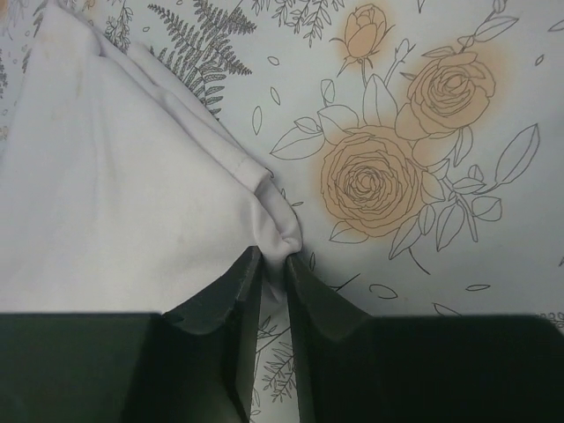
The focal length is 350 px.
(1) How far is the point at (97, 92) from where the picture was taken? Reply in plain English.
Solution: The point at (97, 92) sits 17.4 cm from the camera.
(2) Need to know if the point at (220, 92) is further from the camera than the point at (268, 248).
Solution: yes
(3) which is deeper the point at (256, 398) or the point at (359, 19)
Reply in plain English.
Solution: Of the two, the point at (256, 398) and the point at (359, 19), the farther is the point at (256, 398).
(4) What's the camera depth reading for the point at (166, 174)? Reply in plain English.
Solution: From the lens, the point at (166, 174) is about 15.8 cm away.
